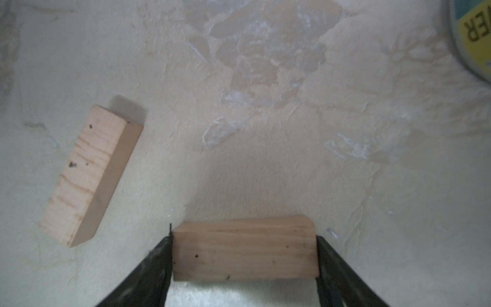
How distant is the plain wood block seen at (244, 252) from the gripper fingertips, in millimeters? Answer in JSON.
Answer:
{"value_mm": 8}
